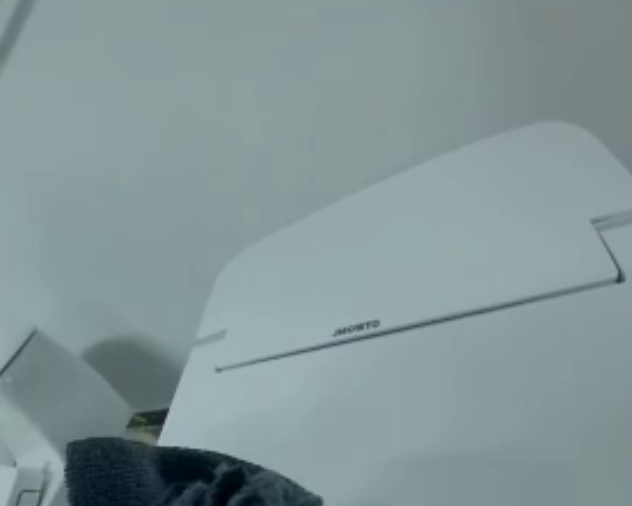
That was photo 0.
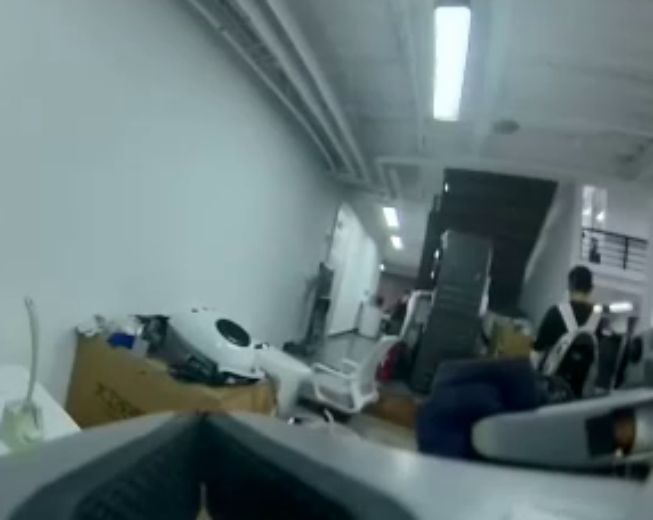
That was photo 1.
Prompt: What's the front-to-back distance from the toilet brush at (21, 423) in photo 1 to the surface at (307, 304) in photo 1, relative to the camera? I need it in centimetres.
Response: 403.8 cm.

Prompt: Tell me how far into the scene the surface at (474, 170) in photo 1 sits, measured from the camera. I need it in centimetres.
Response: 402.4 cm.

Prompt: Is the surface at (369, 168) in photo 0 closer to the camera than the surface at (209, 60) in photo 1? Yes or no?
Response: Yes.

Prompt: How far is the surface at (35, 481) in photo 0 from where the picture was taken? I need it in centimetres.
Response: 40.3 cm.

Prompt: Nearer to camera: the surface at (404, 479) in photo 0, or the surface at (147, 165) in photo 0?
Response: The surface at (404, 479) in photo 0.

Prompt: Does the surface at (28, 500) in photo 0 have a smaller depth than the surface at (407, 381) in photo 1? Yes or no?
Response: Yes.

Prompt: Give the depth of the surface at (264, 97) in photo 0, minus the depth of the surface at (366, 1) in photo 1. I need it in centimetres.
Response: -164.0 cm.

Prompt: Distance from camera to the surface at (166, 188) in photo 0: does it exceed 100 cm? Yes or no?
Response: No.

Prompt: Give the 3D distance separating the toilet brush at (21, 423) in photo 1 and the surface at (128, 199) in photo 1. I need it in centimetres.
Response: 121.0 cm.

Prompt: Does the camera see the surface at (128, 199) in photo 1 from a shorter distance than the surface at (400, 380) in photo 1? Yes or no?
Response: Yes.

